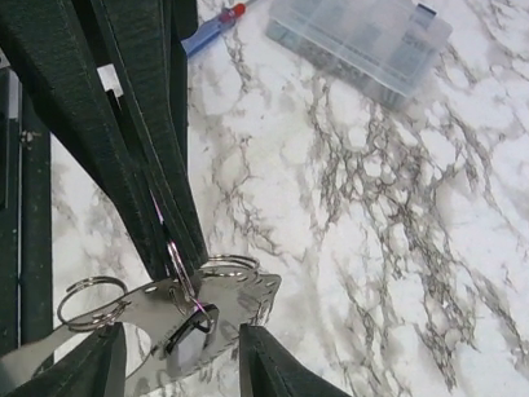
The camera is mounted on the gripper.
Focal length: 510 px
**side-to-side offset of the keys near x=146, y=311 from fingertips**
1.0 centimetres left

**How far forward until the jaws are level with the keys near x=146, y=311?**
about 0.8 centimetres

